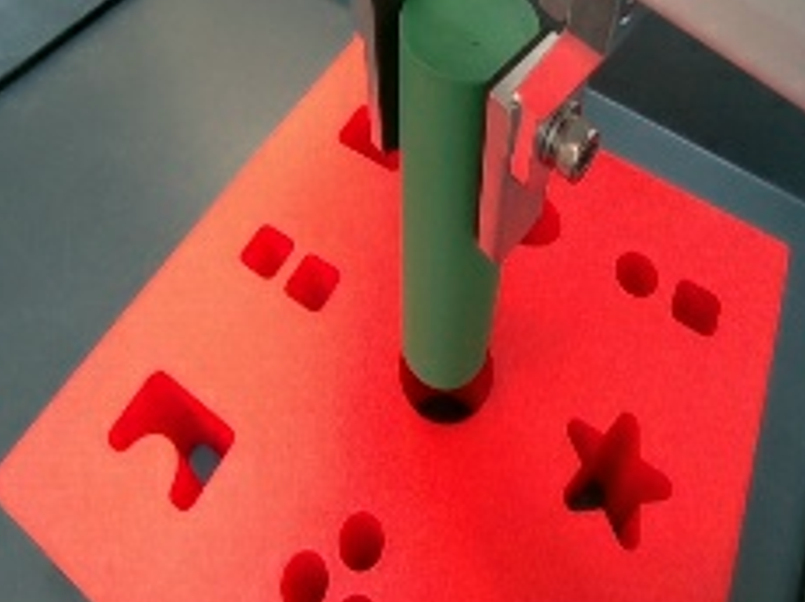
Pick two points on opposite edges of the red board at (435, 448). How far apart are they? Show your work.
Real span ~ 23.1 cm
Edges: (124, 314), (728, 574)
Span in pixels = sqrt((728 - 124)**2 + (574 - 314)**2) = 658 px
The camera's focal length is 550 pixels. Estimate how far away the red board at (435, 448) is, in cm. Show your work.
Distance from the camera = focal length * real span / span in pixels = 550 * 23.1 / 658 = 19.3 cm
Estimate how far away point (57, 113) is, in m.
0.348
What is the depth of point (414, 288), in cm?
16.8
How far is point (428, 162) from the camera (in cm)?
13.4
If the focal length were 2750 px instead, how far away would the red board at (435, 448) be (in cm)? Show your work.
Distance from the camera = focal length * real span / span in pixels = 2750 * 23.1 / 658 = 96.5 cm
